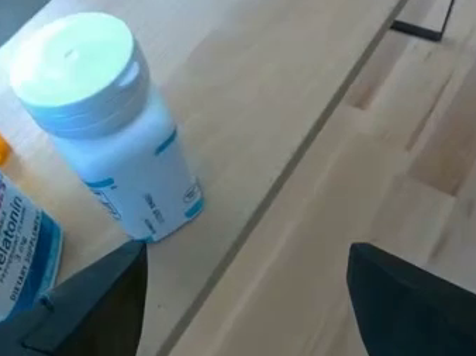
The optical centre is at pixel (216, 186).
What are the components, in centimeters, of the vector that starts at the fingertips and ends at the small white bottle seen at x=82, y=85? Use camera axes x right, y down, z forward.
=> (-4.8, -4.7, 1.9)
